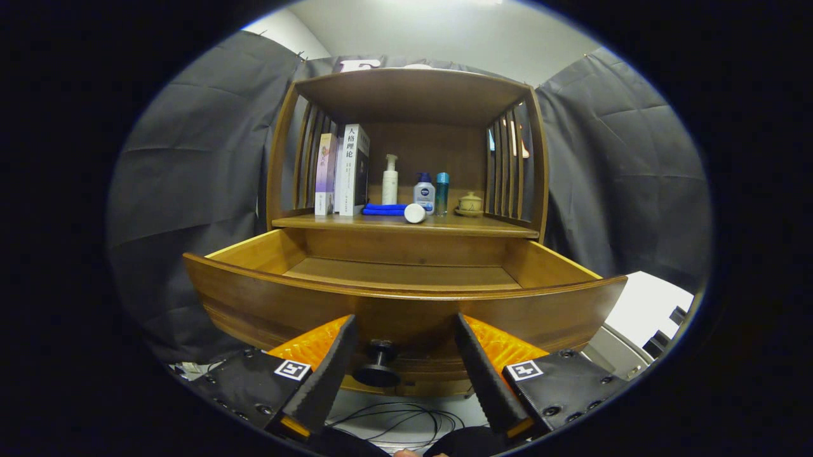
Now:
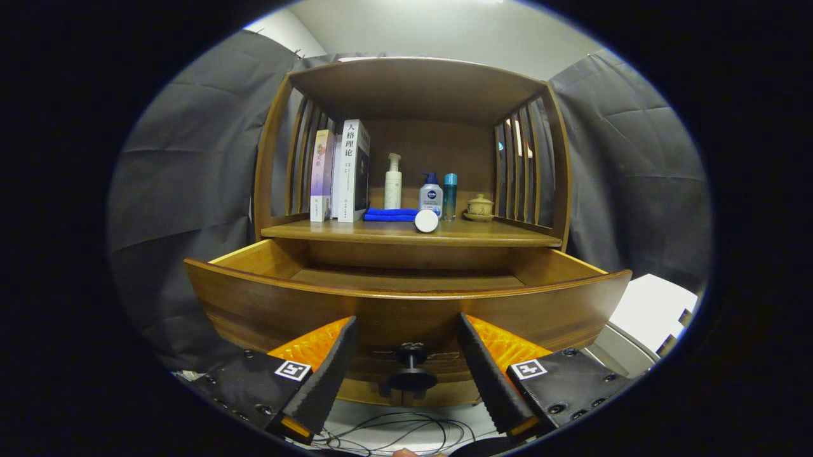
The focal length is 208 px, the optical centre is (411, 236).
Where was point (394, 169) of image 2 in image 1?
[390, 168]
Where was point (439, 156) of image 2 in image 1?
[433, 156]
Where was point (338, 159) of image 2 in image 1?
[340, 160]
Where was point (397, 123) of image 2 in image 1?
[395, 126]
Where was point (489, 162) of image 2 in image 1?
[480, 161]
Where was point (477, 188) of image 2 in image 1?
[470, 187]
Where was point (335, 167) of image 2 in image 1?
[337, 167]
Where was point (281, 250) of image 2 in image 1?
[288, 239]
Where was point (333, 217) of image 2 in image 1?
[335, 211]
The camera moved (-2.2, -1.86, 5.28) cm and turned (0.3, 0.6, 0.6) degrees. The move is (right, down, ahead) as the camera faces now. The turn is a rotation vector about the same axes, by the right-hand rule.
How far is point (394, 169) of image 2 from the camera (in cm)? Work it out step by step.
In image 1: (390, 168)
Lens distortion: too large to triangulate
Depth by eye: about 53.1 cm
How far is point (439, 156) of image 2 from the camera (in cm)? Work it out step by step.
In image 1: (433, 156)
Lens distortion: too large to triangulate
Depth by eye: about 60.9 cm
